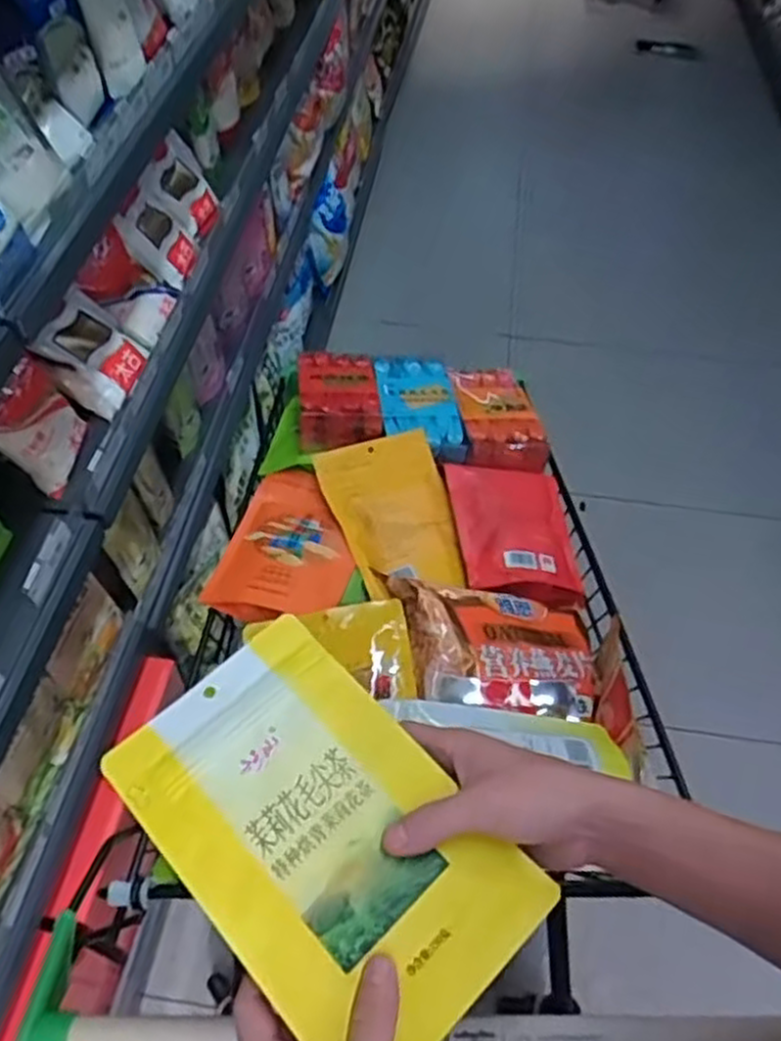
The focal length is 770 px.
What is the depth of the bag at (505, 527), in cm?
88.0
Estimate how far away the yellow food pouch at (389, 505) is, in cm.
88.1
